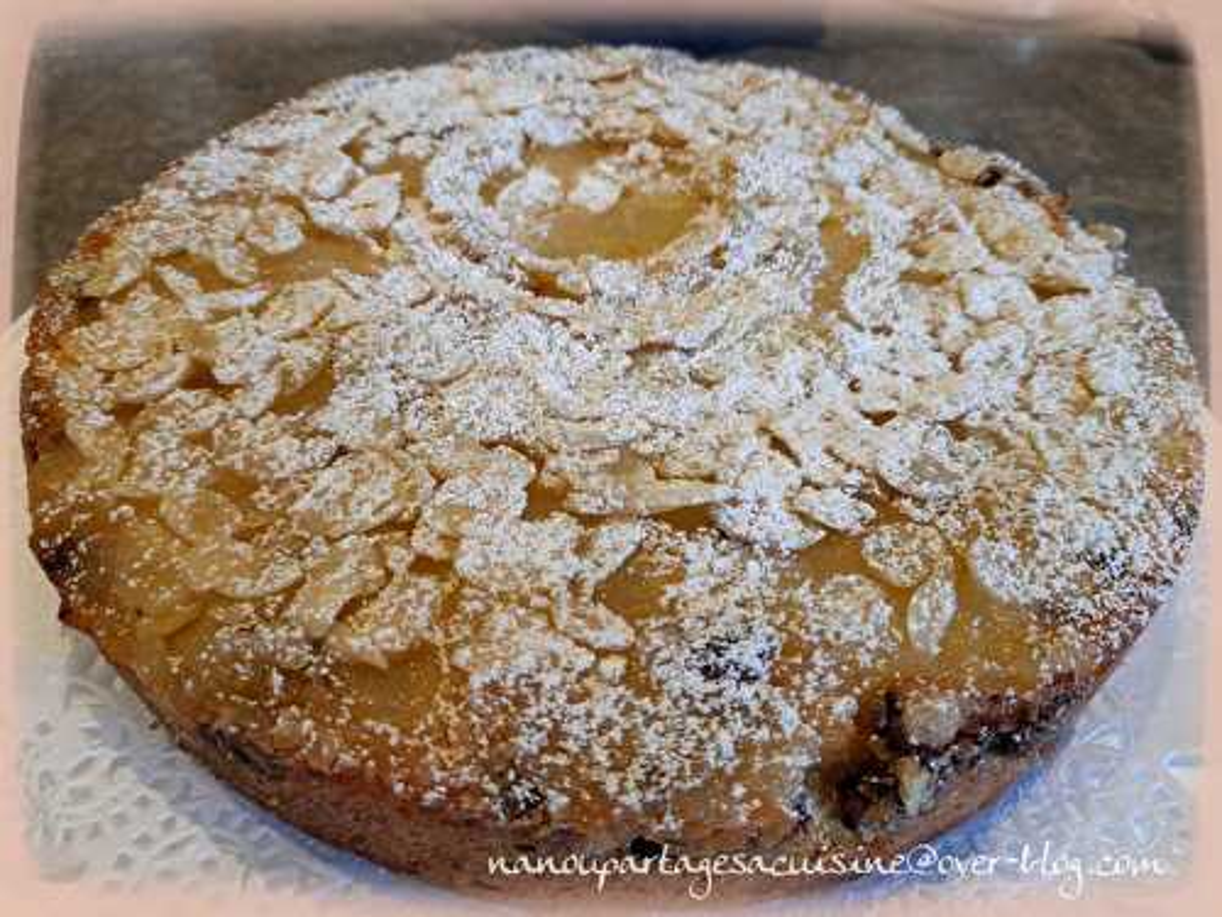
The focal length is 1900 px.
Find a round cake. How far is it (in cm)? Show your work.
Location: (609, 458)
Endpoints: (32, 438), (1196, 487)
Size in pixels = √((1196 − 32)² + (487 − 438)²) = 1165 px
True size ≈ 23.5 cm
Depth = focal length × true size ÷ size in pixels = 1900 × 23.5 ÷ 1165 = 38.3 cm
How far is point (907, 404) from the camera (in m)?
0.397
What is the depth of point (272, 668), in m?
0.354
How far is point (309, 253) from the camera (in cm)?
42.5
